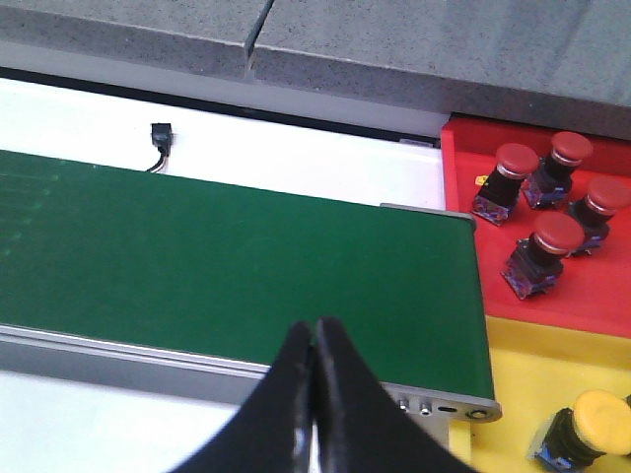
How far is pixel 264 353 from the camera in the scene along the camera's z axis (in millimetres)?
303

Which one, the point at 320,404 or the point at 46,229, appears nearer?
the point at 320,404

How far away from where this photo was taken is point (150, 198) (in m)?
0.377

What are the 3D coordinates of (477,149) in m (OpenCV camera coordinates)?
(0.185, -0.085, 0.547)

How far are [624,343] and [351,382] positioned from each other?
0.380 metres

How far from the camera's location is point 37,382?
34.7 centimetres

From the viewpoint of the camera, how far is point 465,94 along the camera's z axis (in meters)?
0.492

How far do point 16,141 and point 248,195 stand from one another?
0.289m

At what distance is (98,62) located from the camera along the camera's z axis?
21.16 inches

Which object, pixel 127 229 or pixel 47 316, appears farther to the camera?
pixel 127 229

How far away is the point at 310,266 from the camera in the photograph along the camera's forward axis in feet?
1.148

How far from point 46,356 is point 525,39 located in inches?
21.67

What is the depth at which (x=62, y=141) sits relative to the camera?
0.513 m

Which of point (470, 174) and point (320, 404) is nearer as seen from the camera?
point (320, 404)

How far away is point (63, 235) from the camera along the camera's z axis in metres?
0.348

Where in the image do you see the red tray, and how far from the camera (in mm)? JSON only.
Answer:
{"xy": [462, 157], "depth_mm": 548}

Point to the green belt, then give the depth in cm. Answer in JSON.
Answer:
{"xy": [236, 265], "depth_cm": 34.5}

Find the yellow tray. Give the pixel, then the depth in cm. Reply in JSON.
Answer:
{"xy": [524, 366], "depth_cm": 38.5}

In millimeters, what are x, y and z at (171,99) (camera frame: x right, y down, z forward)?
(-166, -148, 573)

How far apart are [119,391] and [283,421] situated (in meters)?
0.320
